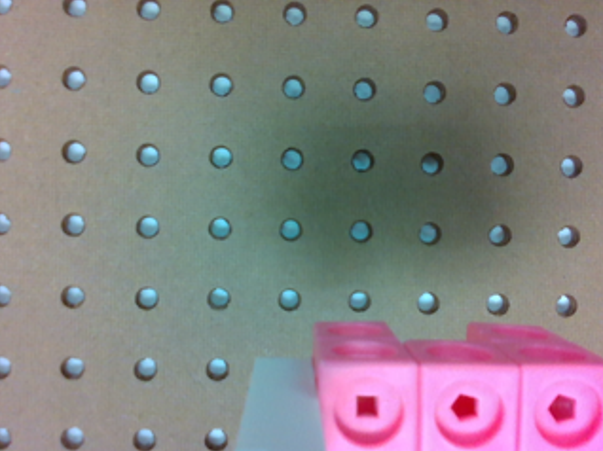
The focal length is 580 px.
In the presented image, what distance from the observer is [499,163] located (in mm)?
208

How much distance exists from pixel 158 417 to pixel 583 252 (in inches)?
6.26

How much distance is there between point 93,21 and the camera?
0.642 feet

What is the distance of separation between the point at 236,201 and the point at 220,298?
0.034 m

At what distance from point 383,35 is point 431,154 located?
44 millimetres

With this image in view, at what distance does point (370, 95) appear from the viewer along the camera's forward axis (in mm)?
203

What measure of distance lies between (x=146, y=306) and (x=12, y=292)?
1.74 inches

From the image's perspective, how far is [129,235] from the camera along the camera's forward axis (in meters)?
0.198

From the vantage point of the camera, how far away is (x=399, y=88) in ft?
0.661

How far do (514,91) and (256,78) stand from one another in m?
0.090

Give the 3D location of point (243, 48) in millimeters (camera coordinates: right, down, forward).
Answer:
(-20, -60, 198)

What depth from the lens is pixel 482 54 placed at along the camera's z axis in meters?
0.203

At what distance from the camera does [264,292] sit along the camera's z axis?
202 millimetres

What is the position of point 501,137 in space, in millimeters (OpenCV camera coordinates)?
(70, -31, 204)

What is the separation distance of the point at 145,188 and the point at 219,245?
1.24 inches

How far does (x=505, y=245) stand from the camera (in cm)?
20.6

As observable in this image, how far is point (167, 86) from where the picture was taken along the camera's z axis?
0.648 ft

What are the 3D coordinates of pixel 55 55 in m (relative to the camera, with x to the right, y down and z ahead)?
(-0.082, -0.057, 0.196)
